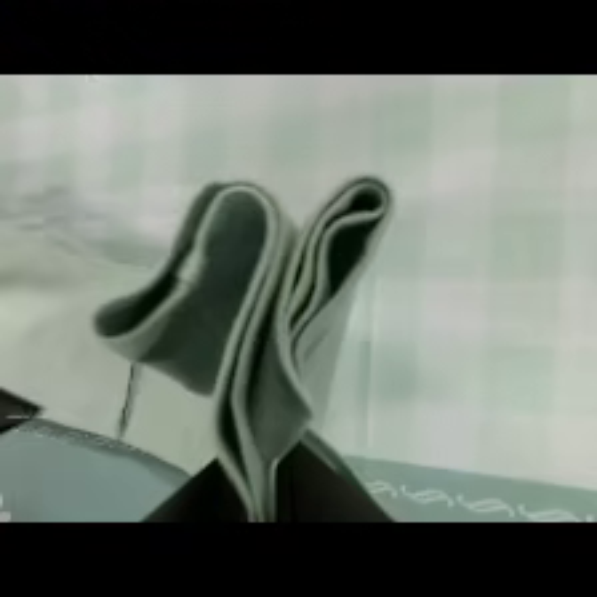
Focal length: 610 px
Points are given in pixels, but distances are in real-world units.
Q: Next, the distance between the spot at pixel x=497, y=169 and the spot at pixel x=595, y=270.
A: 80 millimeters
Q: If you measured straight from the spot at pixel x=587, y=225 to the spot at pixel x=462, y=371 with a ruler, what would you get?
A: 106 millimeters
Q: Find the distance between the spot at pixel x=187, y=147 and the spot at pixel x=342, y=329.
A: 192 millimeters
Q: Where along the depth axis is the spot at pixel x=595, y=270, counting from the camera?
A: 334 millimeters
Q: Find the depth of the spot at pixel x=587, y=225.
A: 336 millimeters
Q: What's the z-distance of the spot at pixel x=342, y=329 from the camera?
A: 408 millimeters
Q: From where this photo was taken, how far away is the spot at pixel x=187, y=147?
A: 475 millimeters
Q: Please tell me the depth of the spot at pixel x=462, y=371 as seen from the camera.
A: 369 millimeters
